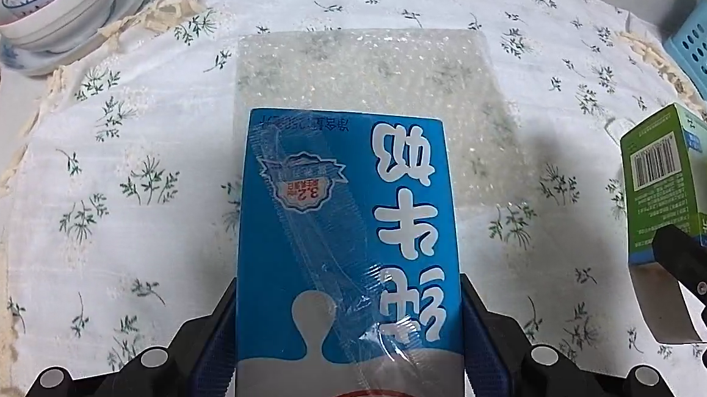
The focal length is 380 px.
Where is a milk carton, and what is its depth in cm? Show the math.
Position in the image: (348, 257)
Edge pixels: (237, 288), (458, 282)
Size in pixels = √((458 - 237)² + (288 - 282)²) = 221 px
Actual size ≈ 6.2 cm
Depth = focal length × actual size / size in pixels = 380 × 6.2 / 221 = 10.7 cm
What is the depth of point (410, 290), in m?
0.102
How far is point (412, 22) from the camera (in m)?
0.331
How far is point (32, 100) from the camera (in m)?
0.265
